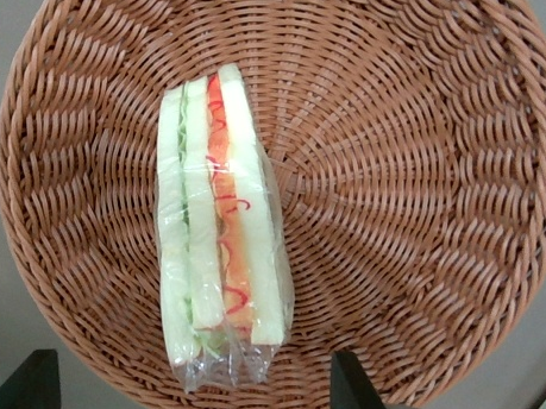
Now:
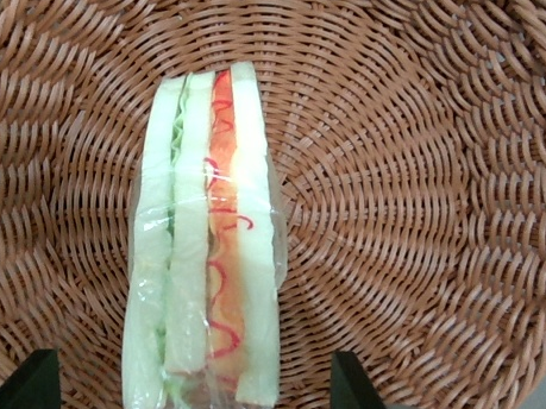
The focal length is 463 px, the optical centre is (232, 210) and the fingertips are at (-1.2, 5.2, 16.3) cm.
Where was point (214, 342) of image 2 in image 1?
[228, 302]
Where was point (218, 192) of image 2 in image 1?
[219, 182]
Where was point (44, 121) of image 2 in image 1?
[77, 144]
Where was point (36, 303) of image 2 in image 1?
[99, 293]
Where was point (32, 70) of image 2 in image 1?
[59, 106]
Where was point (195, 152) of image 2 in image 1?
[198, 152]
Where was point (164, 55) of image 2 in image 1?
[163, 69]
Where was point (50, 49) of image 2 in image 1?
[70, 85]
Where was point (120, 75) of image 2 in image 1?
[131, 93]
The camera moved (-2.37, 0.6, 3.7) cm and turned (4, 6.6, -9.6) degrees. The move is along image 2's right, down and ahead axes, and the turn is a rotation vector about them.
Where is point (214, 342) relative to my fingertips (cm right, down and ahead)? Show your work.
In image 1: (228, 302)
Lens distortion: small
With the camera's turn undone = (228, 302) rotated by (-4, -6.6, 9.6) degrees = (156, 331)
Parallax in x = 156 − 214 = -58 px
Pixels from centre = 156 − 232 = -76 px
Depth = (focal length × move right − pixels from centre × move ahead) ÷ parallax = (463 × (-2.37) − (-76) × 3.7) ÷ (-58) = (-1097.31 − (-281.2)) ÷ (-58) = -816.11 ÷ (-58) = 14.1 cm
Right of the camera = (x − centre x) × depth ÷ focal length = (214 − 232) × 14.1 ÷ 463 = -0.5 cm
Down from the camera = (y − centre y) × depth ÷ focal length = (342 − 210) × 14.1 ÷ 463 = 4.0 cm
Offset = (right, down, depth) − fingertips = (-0.5, 4.0, 14.1) − (-1.2, 5.2, 16.3) = (0.7, -1.2, -2.2) cm
Is that point where the fingertips would close? maybe
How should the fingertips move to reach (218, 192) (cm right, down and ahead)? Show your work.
In image 1: (219, 182)
Lens distortion: small
With the camera's turn undone = (219, 182) rotated by (-4, -6.6, 9.6) degrees = (168, 208)
Parallax in x = 168 − 218 = -50 px
Pixels from centre = 168 − 232 = -64 px
Depth = (focal length × move right − pixels from centre × move ahead) ÷ parallax = (463 × (-2.37) − (-64) × 3.7) ÷ (-50) = (-1097.31 − (-236.8)) ÷ (-50) = -860.51 ÷ (-50) = 17.2 cm
Right of the camera = (x − centre x) × depth ÷ focal length = (218 − 232) × 17.2 ÷ 463 = -0.5 cm
Down from the camera = (y − centre y) × depth ÷ focal length = (192 − 210) × 17.2 ÷ 463 = -0.7 cm
Offset = (right, down, depth) − fingertips = (-0.5, -0.7, 17.2) − (-1.2, 5.2, 16.3) = (0.7, -5.9, 0.9) cm
Is that point where the fingertips would close? no
